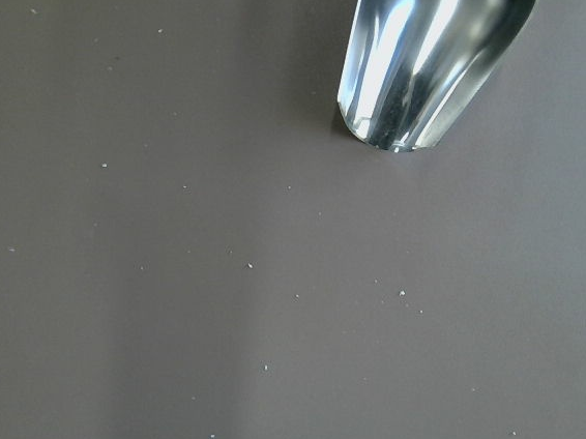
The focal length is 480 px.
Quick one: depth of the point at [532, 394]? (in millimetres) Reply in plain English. Measured from the camera, the point at [532, 394] is 317 mm away.
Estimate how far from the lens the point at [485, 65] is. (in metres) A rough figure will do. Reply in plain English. Along the camera's viewing axis, the point at [485, 65] is 0.28 m out.
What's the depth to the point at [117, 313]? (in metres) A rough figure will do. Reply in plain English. The point at [117, 313] lies at roughly 0.32 m from the camera.
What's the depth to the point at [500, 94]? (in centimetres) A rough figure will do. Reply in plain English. Looking through the camera, the point at [500, 94] is about 31 cm away.
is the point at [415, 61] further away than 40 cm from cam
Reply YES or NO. NO
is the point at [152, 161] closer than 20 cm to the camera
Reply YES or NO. NO
